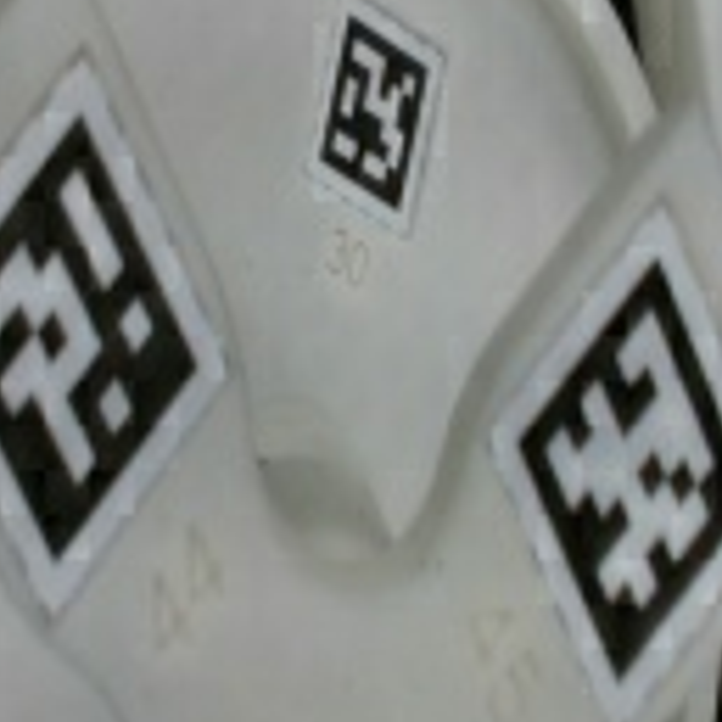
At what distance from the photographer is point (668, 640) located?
0.103 metres

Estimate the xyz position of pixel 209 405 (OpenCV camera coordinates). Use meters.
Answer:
(-0.017, 0.003, 0.096)

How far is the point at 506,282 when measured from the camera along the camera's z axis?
8.44 inches

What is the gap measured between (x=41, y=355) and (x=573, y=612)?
0.202 feet

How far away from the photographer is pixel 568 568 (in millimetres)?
102

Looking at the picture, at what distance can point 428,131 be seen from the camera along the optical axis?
8.30 inches

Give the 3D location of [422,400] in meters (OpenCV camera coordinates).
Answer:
(0.015, 0.005, 0.214)

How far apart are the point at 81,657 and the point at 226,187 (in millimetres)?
117

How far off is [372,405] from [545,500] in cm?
11.3

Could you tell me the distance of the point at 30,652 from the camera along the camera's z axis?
0.673 feet

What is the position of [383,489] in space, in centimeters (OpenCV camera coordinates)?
(0.5, 1.8, 21.3)

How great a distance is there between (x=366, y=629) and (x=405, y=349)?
11.4 cm

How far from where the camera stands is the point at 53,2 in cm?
9.3

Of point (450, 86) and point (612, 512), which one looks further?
point (450, 86)

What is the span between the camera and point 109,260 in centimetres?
9.4

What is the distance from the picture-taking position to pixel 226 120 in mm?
205

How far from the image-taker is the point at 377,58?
8.22 inches

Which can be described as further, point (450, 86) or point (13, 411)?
point (450, 86)

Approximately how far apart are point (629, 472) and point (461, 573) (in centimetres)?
2.0

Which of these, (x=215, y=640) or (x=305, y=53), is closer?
(x=215, y=640)

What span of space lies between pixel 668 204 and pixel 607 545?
23mm
